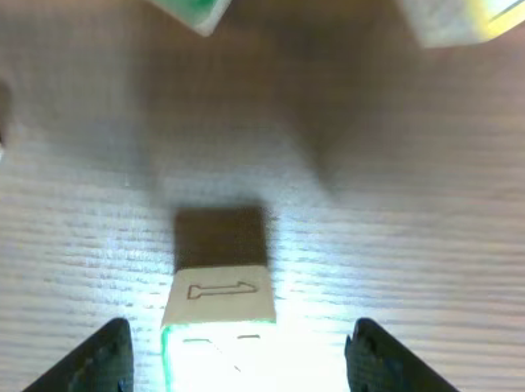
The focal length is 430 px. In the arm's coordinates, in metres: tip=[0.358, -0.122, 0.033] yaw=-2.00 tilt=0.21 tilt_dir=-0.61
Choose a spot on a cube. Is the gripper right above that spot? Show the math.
Cube: at (217, 329)
Where the gripper would land: (231, 312)
Offset right in the image ≈ -0.003 m
Offset up in the image ≈ -0.003 m
Image right, in the arm's axes = (cos(yaw), sin(yaw)) = (cos(-2.00), sin(-2.00)) = (-0.416, -0.909)
Image up, in the arm's axes = (-sin(yaw), cos(yaw)) = (0.909, -0.416)
Move = offset right × image right + offset up × image up = -0.003 × (-0.416, -0.909) + (-0.003) × (0.909, -0.416) = (-0.001, 0.004) m
Target = tip + move = (0.358, -0.122) + (-0.001, 0.004) = (0.357, -0.118) m
Distance to move = √((-0.001)² + 0.004²) = 0.004 m
Lined up (within 0.02 m)? 0.004 < 0.02, so yes
